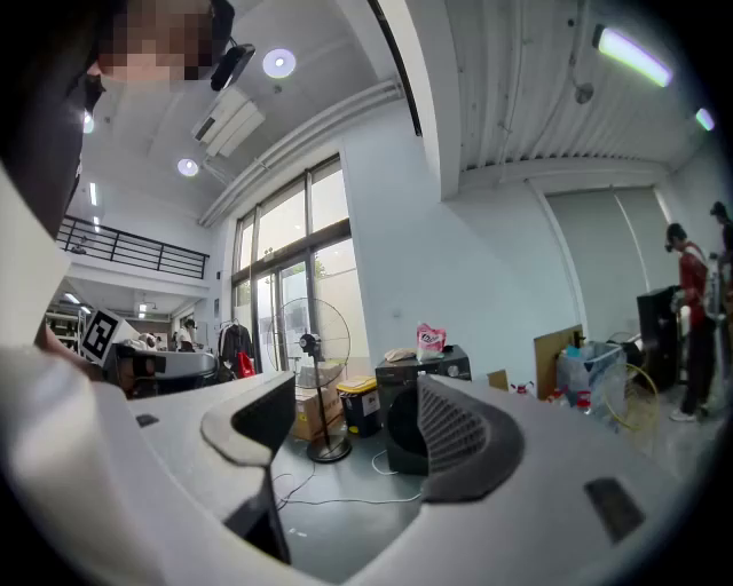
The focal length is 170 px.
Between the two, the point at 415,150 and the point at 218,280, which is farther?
the point at 218,280

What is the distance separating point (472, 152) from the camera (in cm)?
136.4

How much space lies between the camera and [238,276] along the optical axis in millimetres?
3670

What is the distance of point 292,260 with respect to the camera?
3020mm

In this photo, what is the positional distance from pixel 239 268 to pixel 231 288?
1.831ft

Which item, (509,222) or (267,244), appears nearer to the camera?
(509,222)

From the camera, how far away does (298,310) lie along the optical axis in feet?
9.095

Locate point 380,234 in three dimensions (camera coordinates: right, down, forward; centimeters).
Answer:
(26.2, -71.5, 204.7)

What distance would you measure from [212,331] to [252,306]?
164.4 centimetres

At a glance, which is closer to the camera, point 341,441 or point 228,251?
point 341,441

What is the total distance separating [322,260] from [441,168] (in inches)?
82.73

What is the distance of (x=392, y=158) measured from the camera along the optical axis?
2.121 metres

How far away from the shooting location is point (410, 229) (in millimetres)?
1906

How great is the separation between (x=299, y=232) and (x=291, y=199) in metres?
1.006

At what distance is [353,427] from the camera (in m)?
1.532

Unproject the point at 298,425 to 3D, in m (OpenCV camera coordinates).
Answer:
(-0.629, 1.375, 1.486)

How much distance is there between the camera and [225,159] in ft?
9.421

